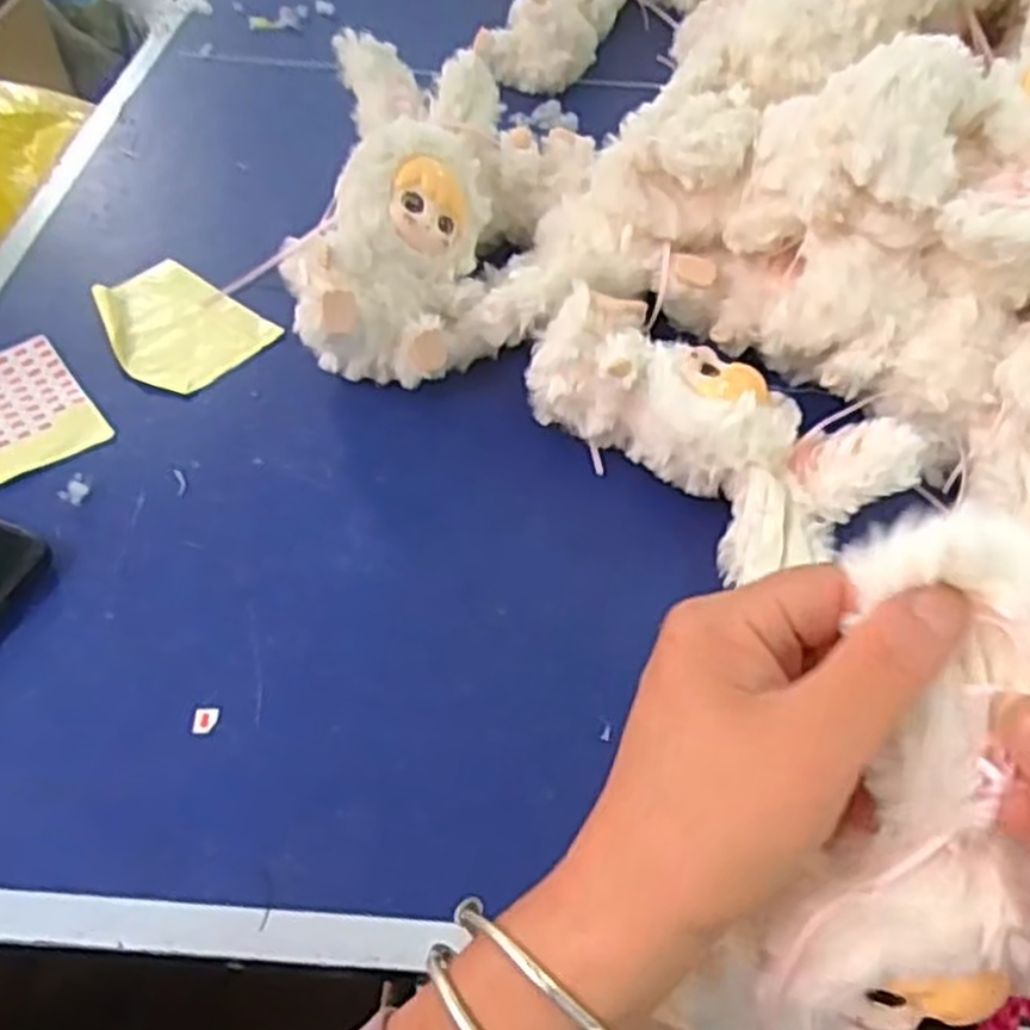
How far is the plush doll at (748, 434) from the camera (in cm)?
51.1
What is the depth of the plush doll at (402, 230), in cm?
59.3
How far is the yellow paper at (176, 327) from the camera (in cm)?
61.3
